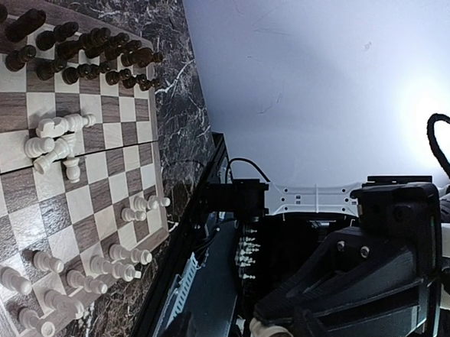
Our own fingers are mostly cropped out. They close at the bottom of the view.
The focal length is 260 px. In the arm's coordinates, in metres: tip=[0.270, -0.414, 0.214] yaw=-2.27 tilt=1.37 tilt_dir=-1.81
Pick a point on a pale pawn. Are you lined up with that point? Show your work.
Pale pawn: at (44, 261)
Spot straight below the gripper: (9, 265)
Error right in the image ≈ 0.028 m
Error up in the image ≈ 0.000 m
Image right, in the arm's axes = (cos(yaw), sin(yaw)) = (cos(-2.27), sin(-2.27)) = (-0.644, -0.765)
Image up, in the arm's axes = (-sin(yaw), cos(yaw)) = (0.765, -0.644)
Move = error right · image right + error up · image up = 0.028 · (-0.644, -0.765) + 0.000 · (0.765, -0.644) = (-0.018, -0.021) m
New position = tip + move = (0.270, -0.414) + (-0.018, -0.021) = (0.252, -0.435) m
Distance to move = √((-0.018)² + (-0.021)²) = 0.028 m
Lined up (within 0.02 m)? 0.028 ≥ 0.02, so no
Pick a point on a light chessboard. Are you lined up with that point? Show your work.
Light chessboard: at (62, 218)
Spot straight below the gripper: (9, 265)
Error right in the image ≈ 0.058 m
Error up in the image ≈ 0.032 m
Image right, in the arm's axes = (cos(yaw), sin(yaw)) = (cos(-2.27), sin(-2.27)) = (-0.644, -0.765)
Image up, in the arm's axes = (-sin(yaw), cos(yaw)) = (0.765, -0.644)
Move = error right · image right + error up · image up = 0.058 · (-0.644, -0.765) + 0.032 · (0.765, -0.644) = (-0.013, -0.065) m
New position = tip + move = (0.270, -0.414) + (-0.013, -0.065) = (0.257, -0.479) m
Distance to move = √((-0.013)² + (-0.065)²) = 0.066 m
Lined up (within 0.02 m)? 0.066 ≥ 0.02, so no
